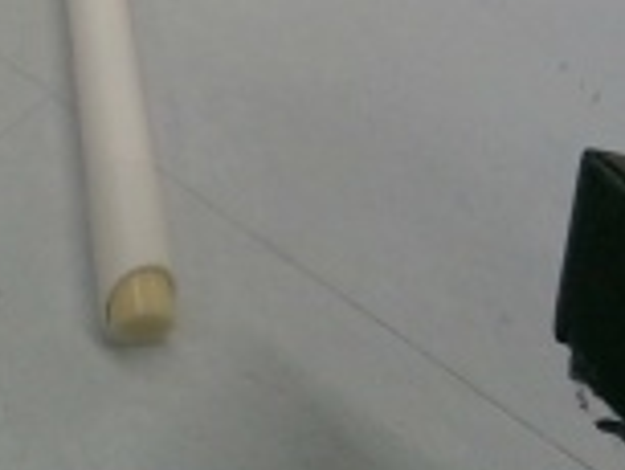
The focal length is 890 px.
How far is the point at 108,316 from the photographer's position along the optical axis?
0.14 m

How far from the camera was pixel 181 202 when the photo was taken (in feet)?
0.53

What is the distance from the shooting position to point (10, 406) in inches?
5.34

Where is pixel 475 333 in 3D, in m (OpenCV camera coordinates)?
(0.026, 0.016, 0.155)

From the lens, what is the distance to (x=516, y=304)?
159 mm

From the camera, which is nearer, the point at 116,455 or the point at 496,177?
the point at 116,455

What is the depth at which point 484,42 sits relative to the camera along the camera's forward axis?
193 mm

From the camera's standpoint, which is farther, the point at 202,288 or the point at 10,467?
the point at 202,288

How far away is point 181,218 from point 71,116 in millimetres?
32

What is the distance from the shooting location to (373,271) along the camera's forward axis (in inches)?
6.23

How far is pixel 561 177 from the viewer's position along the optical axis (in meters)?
0.17

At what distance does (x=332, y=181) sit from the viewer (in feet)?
0.55

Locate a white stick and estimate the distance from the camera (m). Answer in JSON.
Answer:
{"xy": [108, 75], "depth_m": 0.165}

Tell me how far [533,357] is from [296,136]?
0.06 meters

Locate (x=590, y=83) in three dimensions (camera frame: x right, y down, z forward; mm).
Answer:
(55, -31, 190)

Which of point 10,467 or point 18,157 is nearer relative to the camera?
point 10,467

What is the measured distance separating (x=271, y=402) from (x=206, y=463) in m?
0.01
